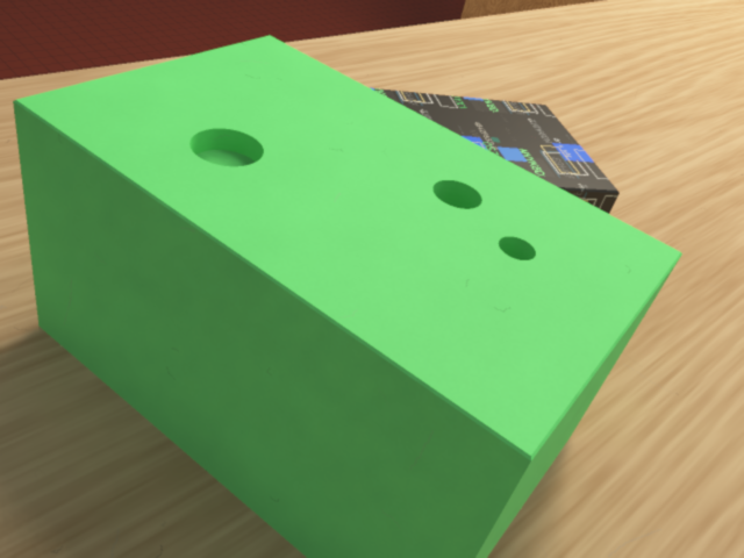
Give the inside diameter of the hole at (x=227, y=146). 1.8 centimetres
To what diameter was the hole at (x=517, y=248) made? 0.9 centimetres
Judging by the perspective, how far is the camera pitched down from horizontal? 38 degrees
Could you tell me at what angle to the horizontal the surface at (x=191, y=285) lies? 90 degrees
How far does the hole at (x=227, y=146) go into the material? 0.6 centimetres
